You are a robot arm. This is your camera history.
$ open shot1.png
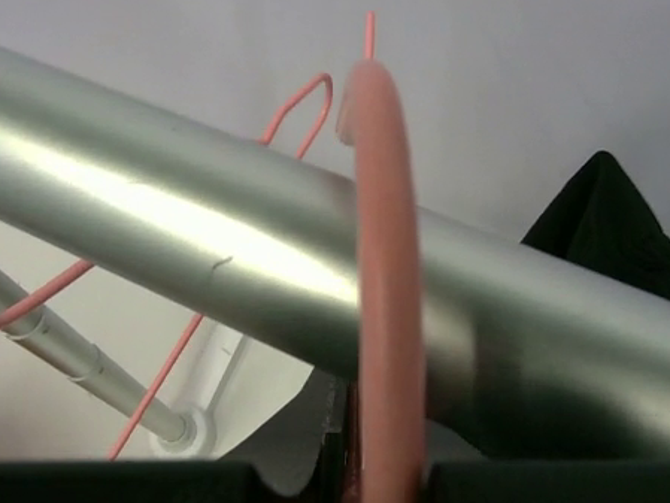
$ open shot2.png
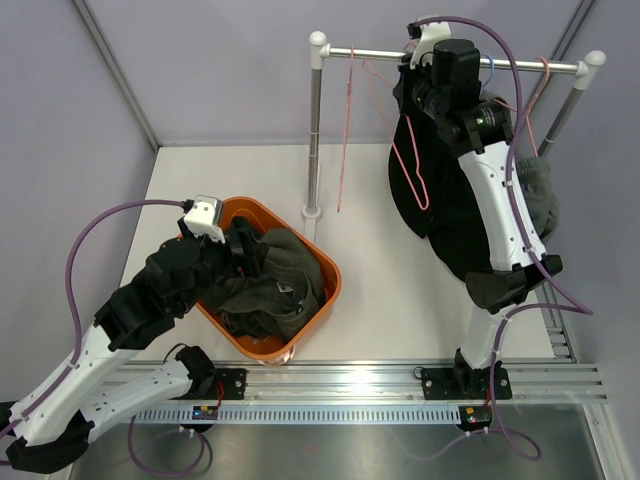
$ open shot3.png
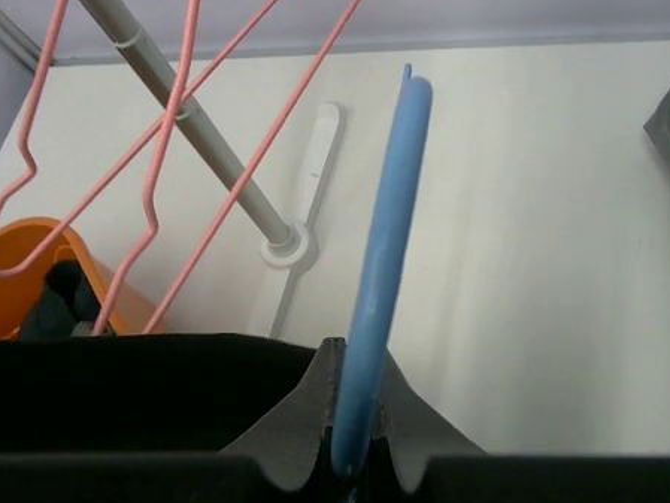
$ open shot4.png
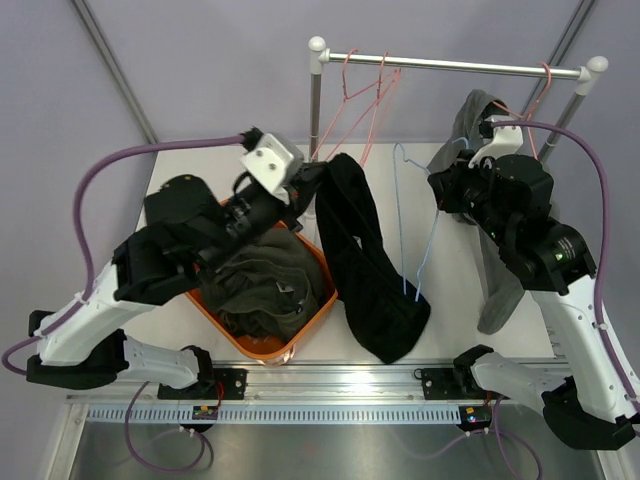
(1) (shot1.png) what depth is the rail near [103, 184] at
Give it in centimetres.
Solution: 9.4 cm
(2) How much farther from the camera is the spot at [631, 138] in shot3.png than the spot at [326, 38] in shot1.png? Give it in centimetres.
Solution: 10.4 cm
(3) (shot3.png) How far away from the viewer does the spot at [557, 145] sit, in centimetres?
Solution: 60.6 cm
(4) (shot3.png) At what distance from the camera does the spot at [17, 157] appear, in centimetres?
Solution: 86.3 cm
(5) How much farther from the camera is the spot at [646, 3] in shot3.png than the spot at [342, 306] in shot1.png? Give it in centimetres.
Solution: 52.9 cm
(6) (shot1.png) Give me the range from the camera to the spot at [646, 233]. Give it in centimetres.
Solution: 22.2 cm
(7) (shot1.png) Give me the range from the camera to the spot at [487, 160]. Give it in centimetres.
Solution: 54.4 cm
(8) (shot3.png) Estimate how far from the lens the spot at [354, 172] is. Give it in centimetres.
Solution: 66.7 cm
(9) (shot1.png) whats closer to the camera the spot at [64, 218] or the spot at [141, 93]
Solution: the spot at [64, 218]
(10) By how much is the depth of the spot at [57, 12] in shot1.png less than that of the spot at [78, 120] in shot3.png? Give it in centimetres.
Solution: 29.6 cm
